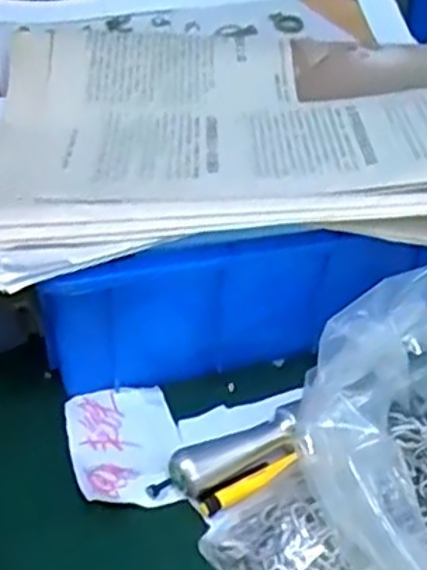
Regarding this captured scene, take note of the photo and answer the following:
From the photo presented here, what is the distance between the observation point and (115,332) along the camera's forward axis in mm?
395

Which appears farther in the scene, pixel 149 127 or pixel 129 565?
pixel 149 127

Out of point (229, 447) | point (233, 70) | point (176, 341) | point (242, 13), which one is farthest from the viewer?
point (242, 13)

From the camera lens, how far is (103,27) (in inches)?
20.27

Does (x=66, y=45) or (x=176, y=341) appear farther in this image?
(x=66, y=45)

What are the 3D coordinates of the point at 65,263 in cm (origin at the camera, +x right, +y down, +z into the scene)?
(-6.4, -0.9, 35.7)

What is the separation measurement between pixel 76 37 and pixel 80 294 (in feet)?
0.662

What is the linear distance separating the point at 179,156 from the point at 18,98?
0.111 m

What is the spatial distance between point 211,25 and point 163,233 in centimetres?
21.6

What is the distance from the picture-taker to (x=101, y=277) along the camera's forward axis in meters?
0.365

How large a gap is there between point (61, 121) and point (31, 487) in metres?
0.190

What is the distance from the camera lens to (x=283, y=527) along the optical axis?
33.4 cm

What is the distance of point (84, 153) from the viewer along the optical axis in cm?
41.2

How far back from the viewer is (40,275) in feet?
1.158

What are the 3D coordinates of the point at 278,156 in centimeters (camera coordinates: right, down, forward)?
(3.2, -6.2, 40.3)

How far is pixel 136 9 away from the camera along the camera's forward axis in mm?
544

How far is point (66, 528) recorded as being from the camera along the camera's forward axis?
0.396 m

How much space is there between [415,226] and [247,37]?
0.659ft

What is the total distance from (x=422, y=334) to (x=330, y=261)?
0.200ft

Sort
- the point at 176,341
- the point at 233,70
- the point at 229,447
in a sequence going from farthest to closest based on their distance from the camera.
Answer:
1. the point at 233,70
2. the point at 176,341
3. the point at 229,447

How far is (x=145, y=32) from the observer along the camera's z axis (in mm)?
516

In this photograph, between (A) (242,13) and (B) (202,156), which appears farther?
(A) (242,13)

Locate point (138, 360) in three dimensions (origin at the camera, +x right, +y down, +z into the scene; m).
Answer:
(-0.038, 0.038, 0.415)
